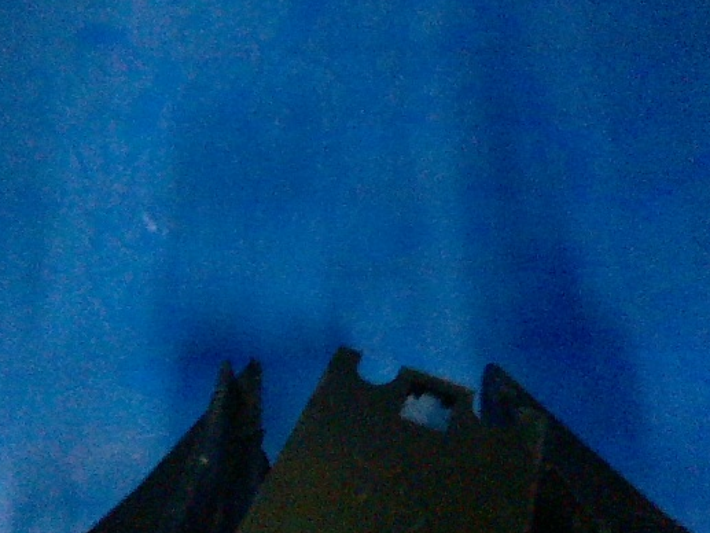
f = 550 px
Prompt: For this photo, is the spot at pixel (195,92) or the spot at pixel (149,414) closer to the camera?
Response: The spot at pixel (149,414).

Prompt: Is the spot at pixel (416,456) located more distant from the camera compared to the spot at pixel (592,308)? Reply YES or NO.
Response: NO.

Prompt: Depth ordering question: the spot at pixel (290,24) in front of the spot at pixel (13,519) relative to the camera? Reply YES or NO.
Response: NO.

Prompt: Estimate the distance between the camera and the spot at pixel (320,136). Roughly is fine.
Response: Approx. 160 mm.

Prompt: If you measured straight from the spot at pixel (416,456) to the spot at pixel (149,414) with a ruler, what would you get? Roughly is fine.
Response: Approx. 84 mm.

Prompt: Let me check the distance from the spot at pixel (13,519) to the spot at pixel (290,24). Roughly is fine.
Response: Approx. 155 mm.

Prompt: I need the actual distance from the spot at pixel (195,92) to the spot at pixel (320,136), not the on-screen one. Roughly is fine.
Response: Approx. 40 mm.

